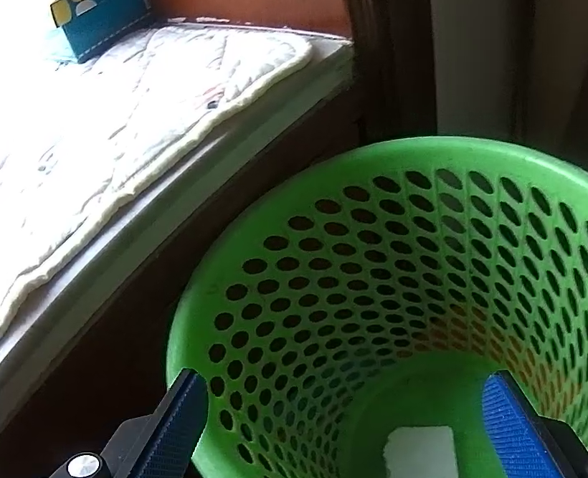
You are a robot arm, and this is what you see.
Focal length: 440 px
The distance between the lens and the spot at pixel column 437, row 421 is 14.5 inches.
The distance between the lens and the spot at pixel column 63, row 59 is 18.5 inches.
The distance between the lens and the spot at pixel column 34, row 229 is 9.8 inches.
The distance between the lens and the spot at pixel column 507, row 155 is 10.3 inches.
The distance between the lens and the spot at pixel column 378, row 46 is 12.0 inches.
